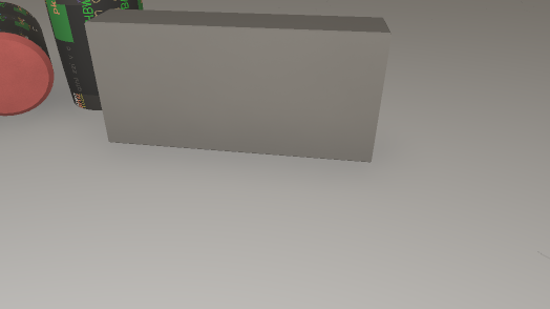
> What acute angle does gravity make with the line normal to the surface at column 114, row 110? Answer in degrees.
90
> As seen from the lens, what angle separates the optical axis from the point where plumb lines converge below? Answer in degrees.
57
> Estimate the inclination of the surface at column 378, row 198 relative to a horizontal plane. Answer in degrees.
0
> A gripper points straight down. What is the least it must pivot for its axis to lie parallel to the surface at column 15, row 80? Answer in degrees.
0
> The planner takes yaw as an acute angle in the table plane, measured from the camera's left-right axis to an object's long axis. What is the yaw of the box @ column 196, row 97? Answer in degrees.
6
